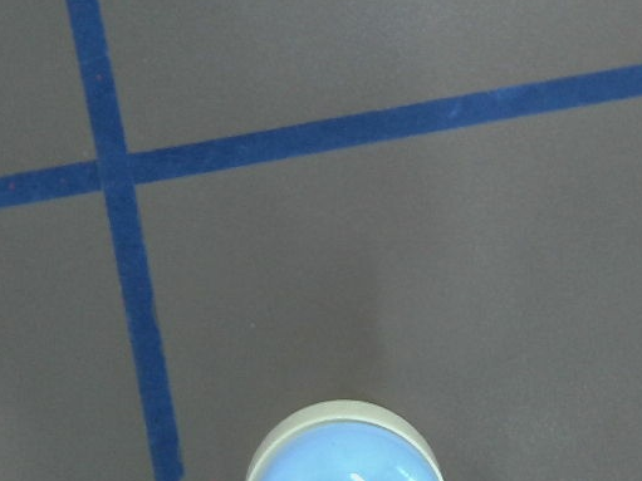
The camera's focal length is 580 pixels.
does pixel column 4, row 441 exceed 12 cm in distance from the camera yes
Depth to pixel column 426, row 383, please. 19.0 cm
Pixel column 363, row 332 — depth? 18.9 cm
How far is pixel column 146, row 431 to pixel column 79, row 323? 4.2 cm
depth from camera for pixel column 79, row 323 18.9 cm
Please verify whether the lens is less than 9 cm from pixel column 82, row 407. no
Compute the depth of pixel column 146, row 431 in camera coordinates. 19.2 cm
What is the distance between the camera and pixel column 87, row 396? 19.1 cm
